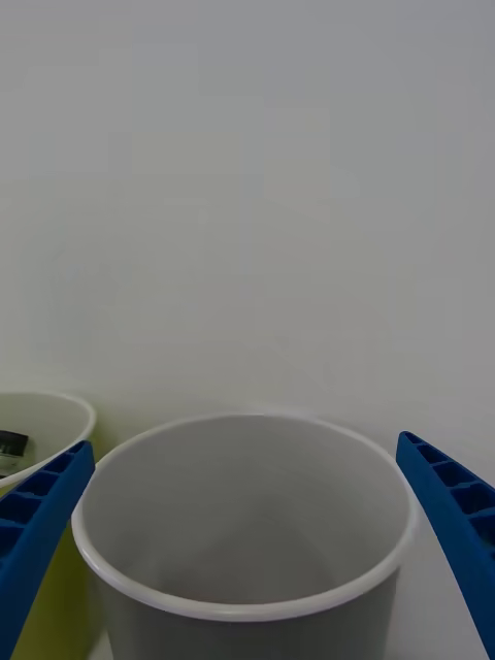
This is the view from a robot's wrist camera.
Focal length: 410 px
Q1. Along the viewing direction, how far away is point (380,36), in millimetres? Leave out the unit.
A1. 276

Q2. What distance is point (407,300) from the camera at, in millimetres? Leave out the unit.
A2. 303

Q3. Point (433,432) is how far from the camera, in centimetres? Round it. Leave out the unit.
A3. 32

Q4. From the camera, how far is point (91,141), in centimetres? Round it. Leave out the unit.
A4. 36

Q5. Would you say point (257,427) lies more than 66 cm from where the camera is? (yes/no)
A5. no

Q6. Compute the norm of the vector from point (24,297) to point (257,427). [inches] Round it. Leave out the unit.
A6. 10

